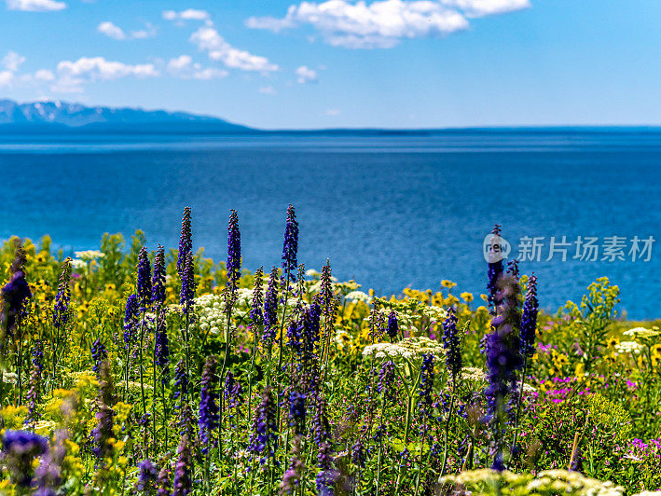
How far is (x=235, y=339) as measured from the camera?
30.0 ft

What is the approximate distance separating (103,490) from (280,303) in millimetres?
4354

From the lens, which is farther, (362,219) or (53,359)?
(362,219)

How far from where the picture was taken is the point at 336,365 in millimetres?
9316

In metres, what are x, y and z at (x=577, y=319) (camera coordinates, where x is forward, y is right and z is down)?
(10.16, 3.96, 1.14)

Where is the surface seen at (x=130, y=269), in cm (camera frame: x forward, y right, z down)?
(1372, -440, 48)

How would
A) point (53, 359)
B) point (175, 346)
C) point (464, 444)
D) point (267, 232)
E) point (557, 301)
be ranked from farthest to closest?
point (267, 232) → point (557, 301) → point (175, 346) → point (53, 359) → point (464, 444)

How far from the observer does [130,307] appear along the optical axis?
6779mm

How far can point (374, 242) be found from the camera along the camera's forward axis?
1665 inches

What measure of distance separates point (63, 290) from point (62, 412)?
3.54 m

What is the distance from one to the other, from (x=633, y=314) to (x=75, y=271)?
23.9 m

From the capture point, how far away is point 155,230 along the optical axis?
153 feet

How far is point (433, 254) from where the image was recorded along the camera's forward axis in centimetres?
3824

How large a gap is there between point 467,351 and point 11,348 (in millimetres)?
6591

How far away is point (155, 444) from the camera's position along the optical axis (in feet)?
19.7

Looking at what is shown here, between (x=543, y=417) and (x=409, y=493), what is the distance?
222 centimetres

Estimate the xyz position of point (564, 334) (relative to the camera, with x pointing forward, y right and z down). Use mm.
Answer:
(10390, 3834, 1414)

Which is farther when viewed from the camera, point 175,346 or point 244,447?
point 175,346

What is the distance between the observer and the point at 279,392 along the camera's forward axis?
6.11 metres

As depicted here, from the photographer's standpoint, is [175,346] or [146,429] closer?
[146,429]

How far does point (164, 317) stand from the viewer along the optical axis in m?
6.30

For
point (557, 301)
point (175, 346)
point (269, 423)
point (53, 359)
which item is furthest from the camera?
point (557, 301)

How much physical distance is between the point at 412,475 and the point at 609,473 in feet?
7.42
